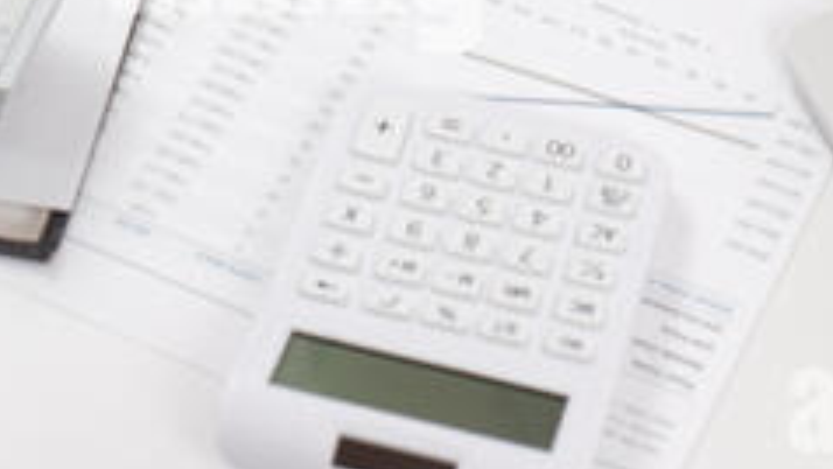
Please tell me the depth of the spot at 120,355 as seen from the camera. I need it in inches. Answer in a sentence. The range from the camera to the spot at 120,355 is 27.3 in.
From this vantage point, how far off is the spot at 544,15, in inches? Answer in a sentence. The spot at 544,15 appears at a camera distance of 29.3 in.
Quick sanity check: the paper sheet at 523,40 more than 20 in out from the camera? Yes.
camera to the white calculator at 449,302 distance pls
I need it in inches. Answer in a sentence. Seen from the camera, the white calculator at 449,302 lies at a depth of 26.8 in.
Estimate how far from the lens the spot at 376,176 is. I need it in inches. Answer in a sentence. In camera coordinates, the spot at 376,176 has a depth of 27.5 in.
Tell me the distance from the camera to the spot at 222,33. I need it in inches. Answer in a sentence. The image puts the spot at 222,33 at a depth of 29.2 in.
